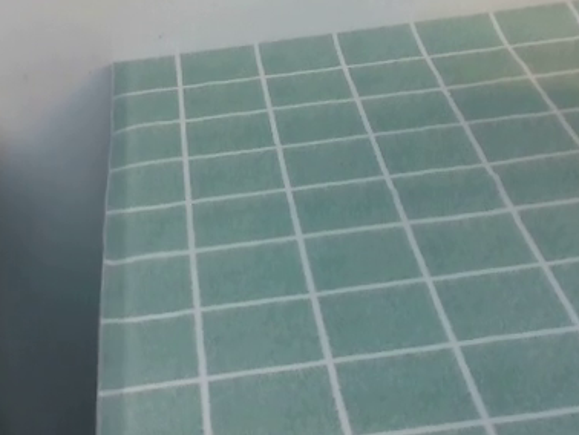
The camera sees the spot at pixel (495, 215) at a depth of 43.7 centimeters.
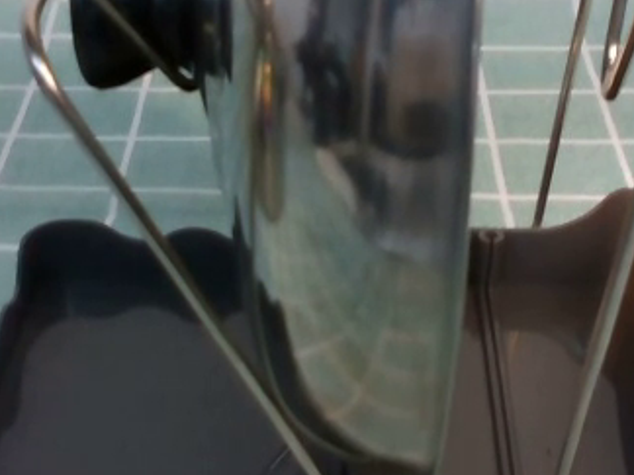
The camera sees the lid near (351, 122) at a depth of 19.4 centimeters.
